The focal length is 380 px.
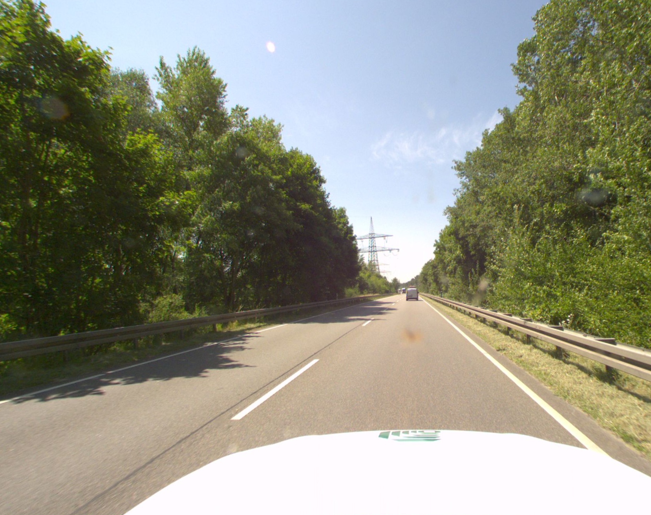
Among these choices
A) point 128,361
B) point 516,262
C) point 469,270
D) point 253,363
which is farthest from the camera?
point 469,270

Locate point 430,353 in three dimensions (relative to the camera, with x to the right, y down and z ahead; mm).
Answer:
(2494, 2224, 8572)

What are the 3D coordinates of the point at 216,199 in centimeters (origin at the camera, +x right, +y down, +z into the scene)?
(-524, -286, 2132)

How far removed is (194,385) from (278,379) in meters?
1.33

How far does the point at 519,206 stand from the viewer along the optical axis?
19051 millimetres

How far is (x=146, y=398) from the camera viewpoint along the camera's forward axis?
609cm

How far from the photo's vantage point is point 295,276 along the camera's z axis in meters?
34.2

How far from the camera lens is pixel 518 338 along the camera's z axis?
9344 mm

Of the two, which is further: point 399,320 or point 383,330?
point 399,320

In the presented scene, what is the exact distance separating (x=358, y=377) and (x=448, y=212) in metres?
28.0

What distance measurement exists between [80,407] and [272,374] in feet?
8.85

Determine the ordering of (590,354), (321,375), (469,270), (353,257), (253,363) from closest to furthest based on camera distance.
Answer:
(590,354) → (321,375) → (253,363) → (469,270) → (353,257)

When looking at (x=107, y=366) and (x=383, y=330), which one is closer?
(x=107, y=366)

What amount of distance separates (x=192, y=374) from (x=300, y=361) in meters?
2.07

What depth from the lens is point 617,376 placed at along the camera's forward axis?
4760 millimetres

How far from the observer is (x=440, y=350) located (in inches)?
353

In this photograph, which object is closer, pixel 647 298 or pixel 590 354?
pixel 590 354

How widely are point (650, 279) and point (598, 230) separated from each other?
19.8ft

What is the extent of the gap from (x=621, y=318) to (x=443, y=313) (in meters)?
14.7

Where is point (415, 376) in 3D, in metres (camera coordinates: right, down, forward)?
(1.60, 2.07, 6.43)

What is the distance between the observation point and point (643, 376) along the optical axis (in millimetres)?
3557

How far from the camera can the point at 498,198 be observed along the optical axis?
1836 centimetres

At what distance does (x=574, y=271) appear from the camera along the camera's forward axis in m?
11.9
